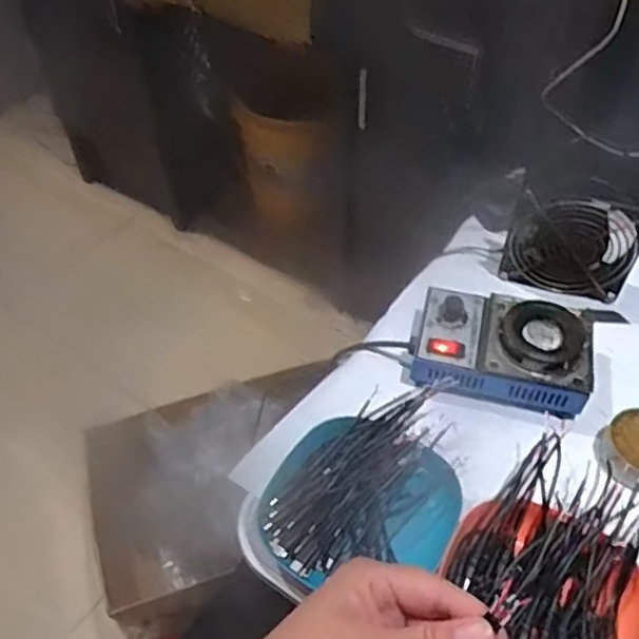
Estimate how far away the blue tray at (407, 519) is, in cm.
50.9
